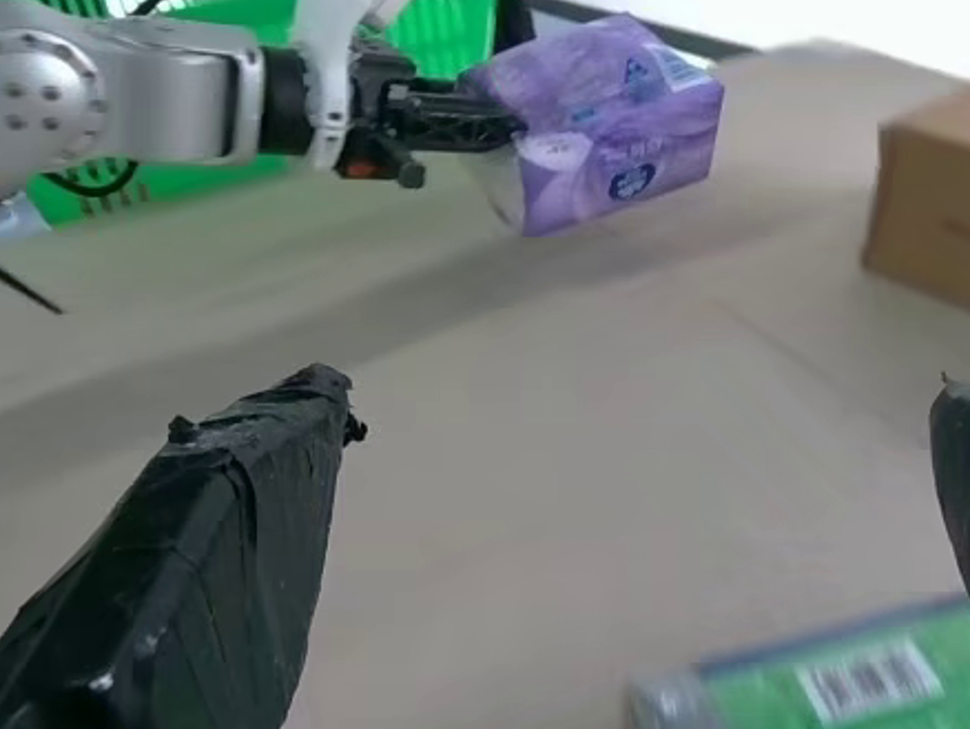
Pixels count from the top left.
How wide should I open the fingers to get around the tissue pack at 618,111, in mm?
110mm

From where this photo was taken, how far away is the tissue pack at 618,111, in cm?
43.8cm

